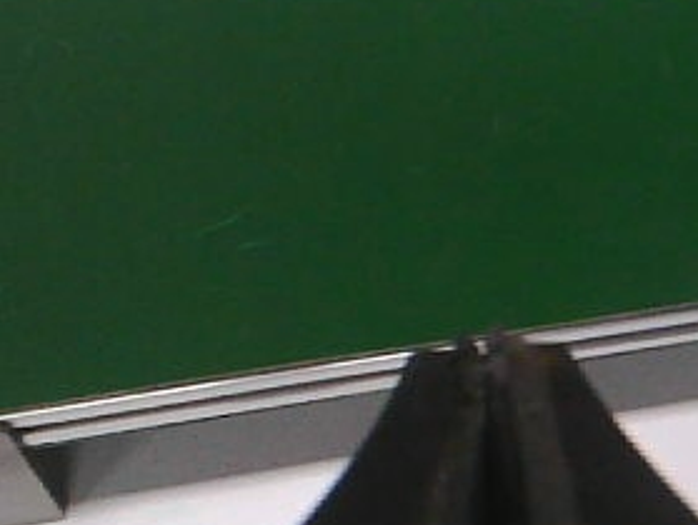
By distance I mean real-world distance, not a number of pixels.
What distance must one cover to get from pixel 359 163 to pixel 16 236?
0.089m

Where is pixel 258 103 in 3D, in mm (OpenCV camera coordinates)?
(-25, -44, 341)

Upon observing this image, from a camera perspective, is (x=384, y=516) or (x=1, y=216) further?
(x=1, y=216)

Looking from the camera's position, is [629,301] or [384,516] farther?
[629,301]

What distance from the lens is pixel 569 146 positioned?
33.2cm

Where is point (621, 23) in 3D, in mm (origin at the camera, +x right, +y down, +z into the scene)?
(80, -70, 351)

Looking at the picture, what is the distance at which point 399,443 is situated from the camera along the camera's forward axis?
0.097 meters

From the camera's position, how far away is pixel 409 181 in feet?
1.076

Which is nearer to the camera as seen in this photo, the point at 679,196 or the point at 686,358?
the point at 679,196

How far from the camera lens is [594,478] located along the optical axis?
0.290ft

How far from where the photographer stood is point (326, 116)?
33.9cm

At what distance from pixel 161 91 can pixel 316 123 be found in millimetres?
44

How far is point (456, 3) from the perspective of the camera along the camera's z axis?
35.6cm

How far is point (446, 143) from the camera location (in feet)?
1.093

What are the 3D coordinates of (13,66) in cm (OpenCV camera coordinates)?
(-9.2, -5.5, 34.8)

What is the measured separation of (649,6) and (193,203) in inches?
5.73

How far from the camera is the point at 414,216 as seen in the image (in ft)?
1.059

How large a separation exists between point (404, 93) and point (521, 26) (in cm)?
4.2

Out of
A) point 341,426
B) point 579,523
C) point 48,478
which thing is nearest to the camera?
point 579,523

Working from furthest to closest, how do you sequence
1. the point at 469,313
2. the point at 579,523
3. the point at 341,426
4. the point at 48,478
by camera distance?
the point at 341,426
the point at 48,478
the point at 469,313
the point at 579,523

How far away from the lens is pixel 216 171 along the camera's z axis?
331 mm

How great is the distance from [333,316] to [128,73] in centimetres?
9.4

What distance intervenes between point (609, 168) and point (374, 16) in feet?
0.273
